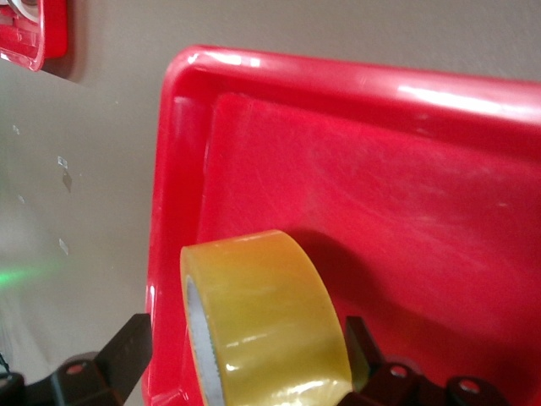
Given the tape @ (267, 337) and the tray @ (401, 173), the closer one to the gripper is the tape.
